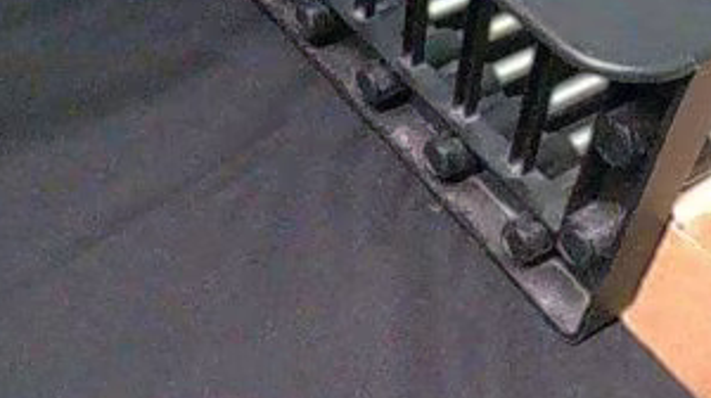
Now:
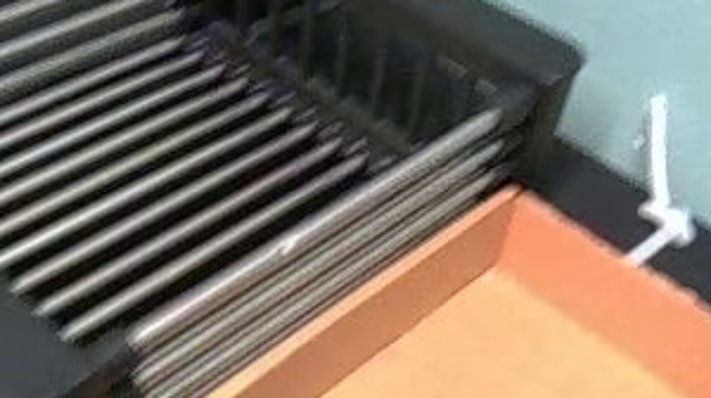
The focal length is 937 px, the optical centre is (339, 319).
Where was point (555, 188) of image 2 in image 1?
out of view
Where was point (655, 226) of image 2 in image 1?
out of view
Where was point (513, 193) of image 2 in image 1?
out of view
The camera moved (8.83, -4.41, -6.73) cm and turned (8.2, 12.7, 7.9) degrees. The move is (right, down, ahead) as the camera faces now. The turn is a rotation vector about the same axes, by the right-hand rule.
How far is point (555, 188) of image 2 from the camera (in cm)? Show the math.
In image 1: out of view, so can't triangulate
Depth by eye ≈ 44.7 cm
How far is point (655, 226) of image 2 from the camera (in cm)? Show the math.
In image 1: out of view, so can't triangulate
Depth by eye ≈ 43.3 cm
